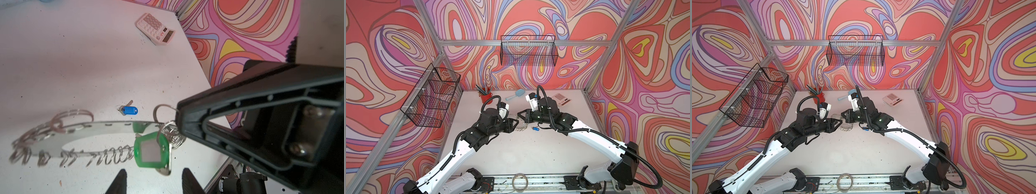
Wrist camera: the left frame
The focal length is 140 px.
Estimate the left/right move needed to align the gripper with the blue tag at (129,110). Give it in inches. left: 2.6
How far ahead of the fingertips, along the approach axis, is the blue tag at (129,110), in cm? 27.4
